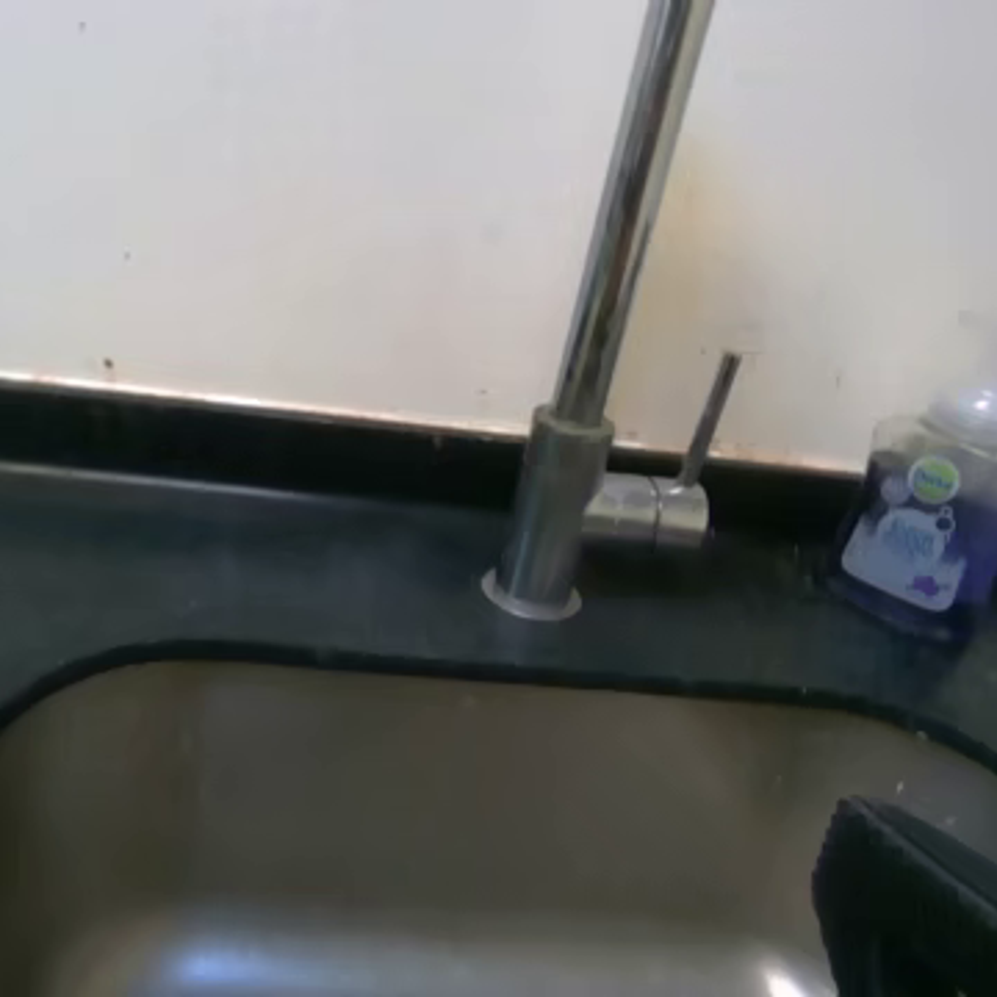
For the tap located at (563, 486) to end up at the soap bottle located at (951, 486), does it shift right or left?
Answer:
right
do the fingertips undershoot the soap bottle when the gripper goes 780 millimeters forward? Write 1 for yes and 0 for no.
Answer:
0
